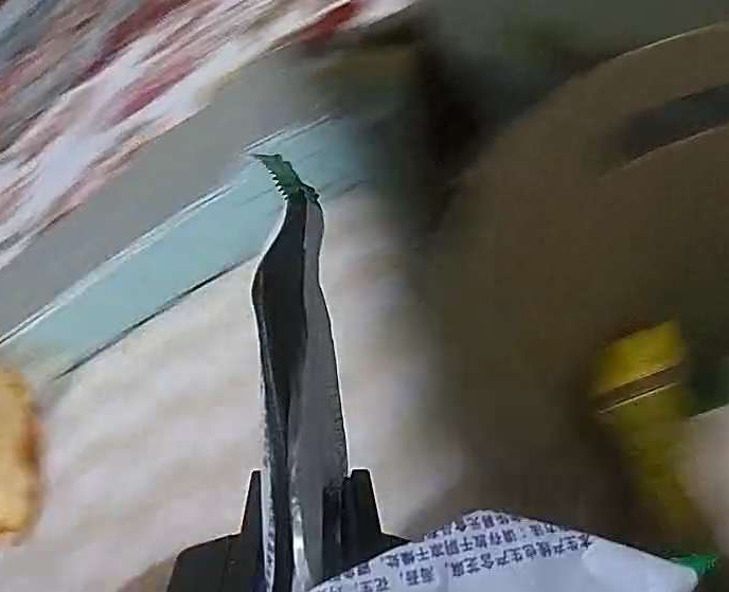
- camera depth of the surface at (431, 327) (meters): 0.191
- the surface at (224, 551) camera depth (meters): 0.094
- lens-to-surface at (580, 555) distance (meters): 0.075
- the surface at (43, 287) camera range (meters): 0.391
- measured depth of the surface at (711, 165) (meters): 0.261
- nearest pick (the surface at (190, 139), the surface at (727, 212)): surface at (727, 212)
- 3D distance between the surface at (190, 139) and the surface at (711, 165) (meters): 0.322
